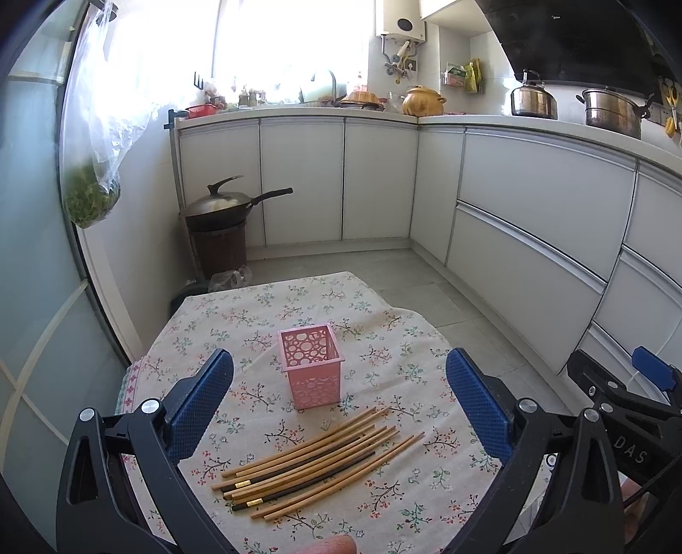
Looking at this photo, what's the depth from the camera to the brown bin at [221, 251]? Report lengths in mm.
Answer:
about 994mm
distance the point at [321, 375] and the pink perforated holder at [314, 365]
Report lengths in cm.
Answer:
about 2.5cm
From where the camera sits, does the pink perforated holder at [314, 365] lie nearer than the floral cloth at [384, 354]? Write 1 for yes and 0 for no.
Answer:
1
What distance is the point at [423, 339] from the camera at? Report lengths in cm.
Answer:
about 48.5cm
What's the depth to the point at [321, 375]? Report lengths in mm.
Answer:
about 321mm
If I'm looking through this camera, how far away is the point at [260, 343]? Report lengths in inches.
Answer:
about 18.1in
